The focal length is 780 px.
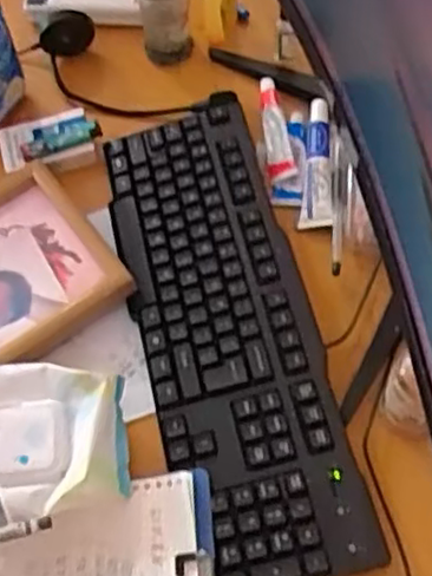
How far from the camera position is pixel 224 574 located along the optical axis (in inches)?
21.65

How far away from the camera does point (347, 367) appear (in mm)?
654

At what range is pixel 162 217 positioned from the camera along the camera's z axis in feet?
2.343

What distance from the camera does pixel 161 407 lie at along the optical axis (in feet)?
2.061

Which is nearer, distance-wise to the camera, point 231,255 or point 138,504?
point 138,504

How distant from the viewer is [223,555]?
557mm

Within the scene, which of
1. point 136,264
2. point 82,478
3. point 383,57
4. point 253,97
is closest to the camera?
point 82,478

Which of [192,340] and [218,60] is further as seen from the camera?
[218,60]

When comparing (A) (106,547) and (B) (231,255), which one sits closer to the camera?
(A) (106,547)

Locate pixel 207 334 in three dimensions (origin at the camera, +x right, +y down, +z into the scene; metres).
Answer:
(-0.008, 0.039, 0.651)

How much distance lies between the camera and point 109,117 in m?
0.800

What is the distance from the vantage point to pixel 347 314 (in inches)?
26.67

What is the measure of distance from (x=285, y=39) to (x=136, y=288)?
0.334m

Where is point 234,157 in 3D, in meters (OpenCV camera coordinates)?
(0.017, -0.122, 0.734)

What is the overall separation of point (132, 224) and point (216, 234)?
8.0 cm

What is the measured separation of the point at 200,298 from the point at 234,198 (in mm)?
105

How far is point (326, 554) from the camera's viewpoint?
0.550m

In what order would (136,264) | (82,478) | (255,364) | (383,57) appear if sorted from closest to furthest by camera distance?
(82,478) < (255,364) < (136,264) < (383,57)

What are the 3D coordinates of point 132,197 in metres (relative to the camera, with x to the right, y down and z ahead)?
(-0.079, -0.085, 0.732)

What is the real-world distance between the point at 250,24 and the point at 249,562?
595 millimetres

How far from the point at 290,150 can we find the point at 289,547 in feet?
1.249

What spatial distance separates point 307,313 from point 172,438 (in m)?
0.151

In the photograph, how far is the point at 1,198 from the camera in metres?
0.745
